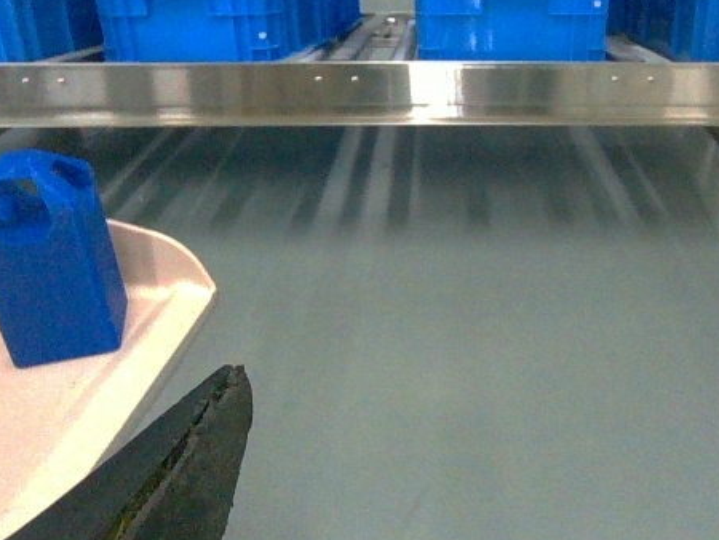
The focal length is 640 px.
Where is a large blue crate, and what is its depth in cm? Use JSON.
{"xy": [486, 8], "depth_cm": 103.8}
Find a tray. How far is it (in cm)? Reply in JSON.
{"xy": [7, 438], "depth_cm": 24.8}
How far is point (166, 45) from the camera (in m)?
1.098
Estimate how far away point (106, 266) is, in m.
0.288
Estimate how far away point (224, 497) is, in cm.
9.0
